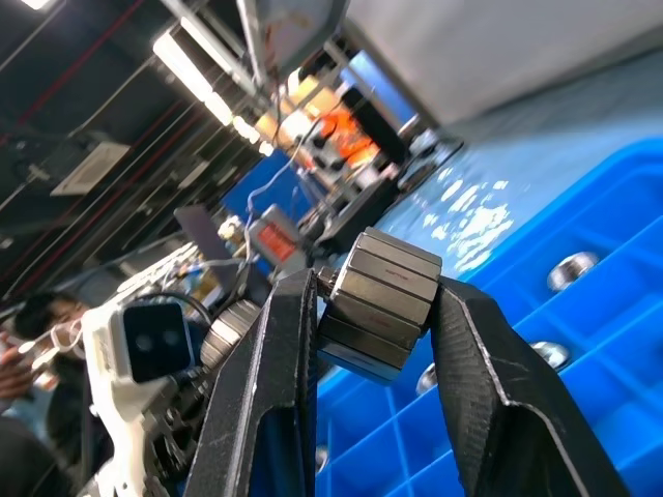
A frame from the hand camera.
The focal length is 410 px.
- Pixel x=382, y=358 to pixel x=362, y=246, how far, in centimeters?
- 3 cm.
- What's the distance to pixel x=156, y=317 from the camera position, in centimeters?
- 21 cm.
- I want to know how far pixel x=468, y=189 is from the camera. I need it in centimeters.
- 57 cm.
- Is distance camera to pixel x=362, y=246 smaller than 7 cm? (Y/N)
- N.
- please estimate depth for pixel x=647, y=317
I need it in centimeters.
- 17 cm.
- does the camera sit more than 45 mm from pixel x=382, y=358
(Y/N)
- Y.
